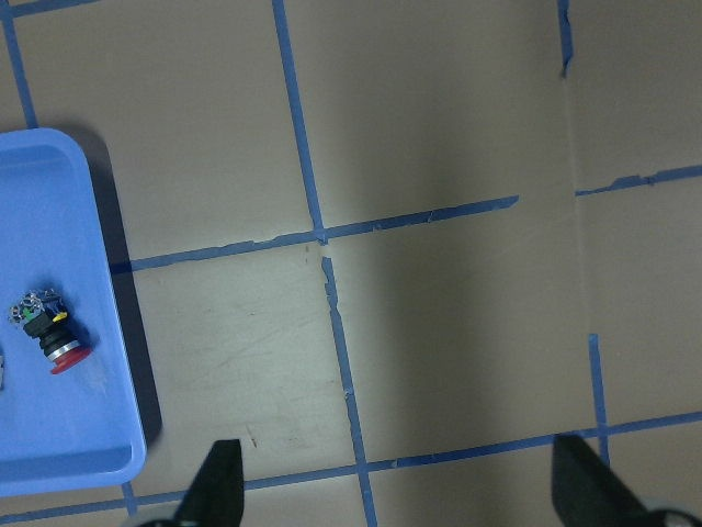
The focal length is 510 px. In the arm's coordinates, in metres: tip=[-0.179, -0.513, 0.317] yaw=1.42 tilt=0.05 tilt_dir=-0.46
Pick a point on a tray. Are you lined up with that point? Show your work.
Tray: pixel (66, 198)
Spot straight below the gripper: (372, 272)
Error right in the picture ≈ -0.283 m
Error up in the picture ≈ 0.071 m
Picture right, in the arm's axes = (cos(yaw), sin(yaw)) = (cos(1.42), sin(1.42)) = (0.150, 0.989)
Picture up, in the arm's axes = (-sin(yaw), cos(yaw)) = (-0.989, 0.150)
Move = error right × picture right + error up × picture up = -0.283 × (0.150, 0.989) + 0.071 × (-0.989, 0.150) = (-0.113, -0.269) m
Goal = tip + move = (-0.179, -0.513) + (-0.113, -0.269) = (-0.292, -0.782) m
Length of the move = √((-0.113)² + (-0.269)²) = 0.292 m
Lined up (within 0.02 m)? 0.292 ≥ 0.02, so no
